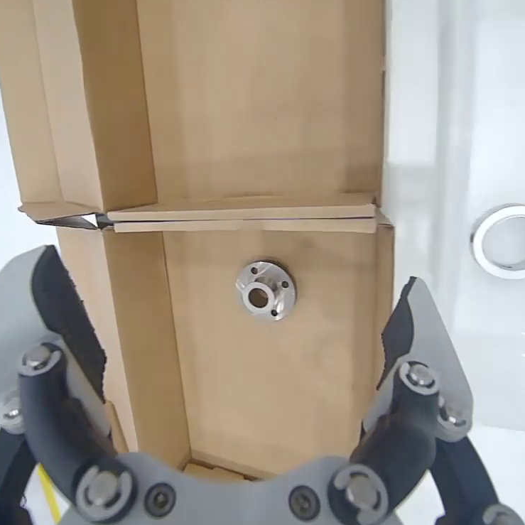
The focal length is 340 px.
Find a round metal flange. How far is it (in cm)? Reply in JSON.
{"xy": [264, 290], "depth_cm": 28.9}
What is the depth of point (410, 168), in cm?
24.2
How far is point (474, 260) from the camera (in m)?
0.239
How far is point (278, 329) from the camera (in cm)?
31.8
